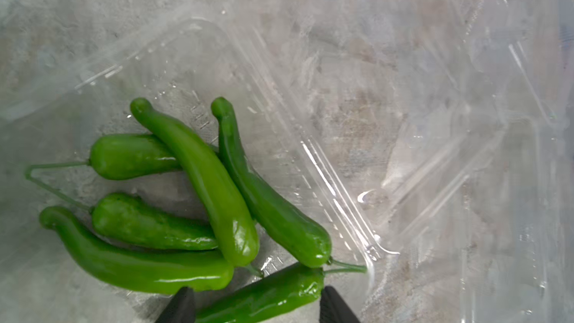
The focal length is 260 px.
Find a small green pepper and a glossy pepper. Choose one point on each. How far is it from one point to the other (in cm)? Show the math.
Small green pepper: at (129, 221), depth ~ 12.7 cm
Glossy pepper: at (229, 215), depth ~ 13.0 cm
Gap across the image ~ 4.9 cm
Depth gap = 13.0 - 12.7 = 0.3 cm
Distance = sqrt(gap across the image**2 + depth gap**2) = sqrt(4.9**2 + 0.3**2) = 4.9 cm
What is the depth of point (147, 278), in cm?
12.5
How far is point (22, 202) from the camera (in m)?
0.125
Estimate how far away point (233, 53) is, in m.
0.173
